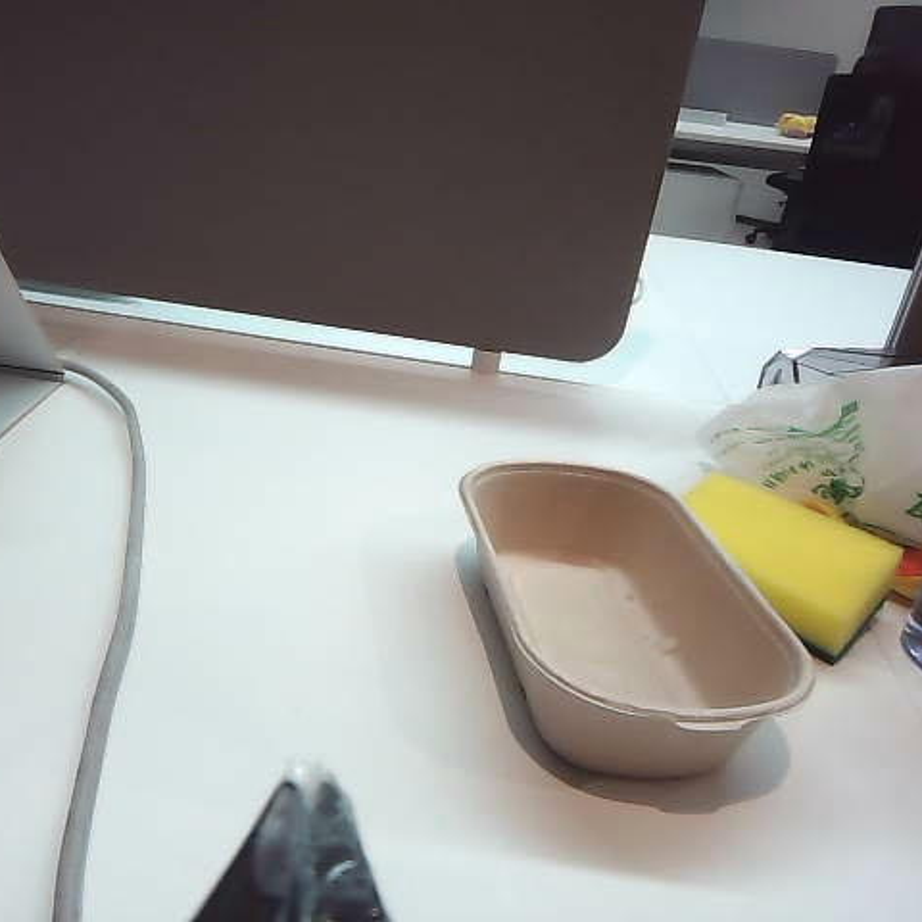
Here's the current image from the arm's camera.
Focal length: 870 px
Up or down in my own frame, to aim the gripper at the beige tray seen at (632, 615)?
down
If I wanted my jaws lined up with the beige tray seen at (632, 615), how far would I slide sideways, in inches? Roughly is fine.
5 in to the right
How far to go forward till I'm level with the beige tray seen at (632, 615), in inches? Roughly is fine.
10 in
